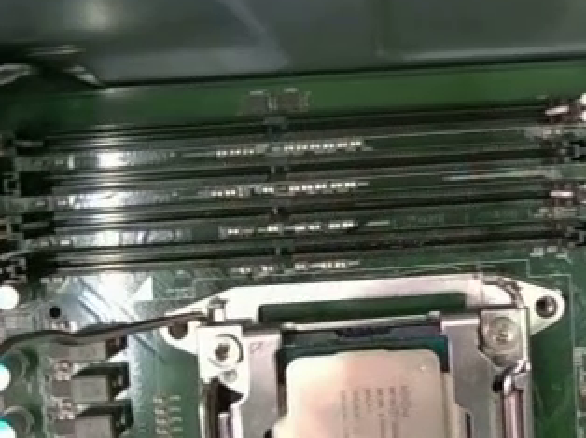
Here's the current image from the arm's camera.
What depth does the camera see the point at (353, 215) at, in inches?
Approx. 7.4 inches.
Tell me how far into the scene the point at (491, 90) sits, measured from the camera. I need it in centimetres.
Approx. 18.2 centimetres.
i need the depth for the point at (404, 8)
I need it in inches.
Approx. 4.9 inches.
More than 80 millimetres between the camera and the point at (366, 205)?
Yes.
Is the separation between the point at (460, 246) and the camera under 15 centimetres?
No.
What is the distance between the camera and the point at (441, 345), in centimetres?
Approx. 18.4 centimetres.
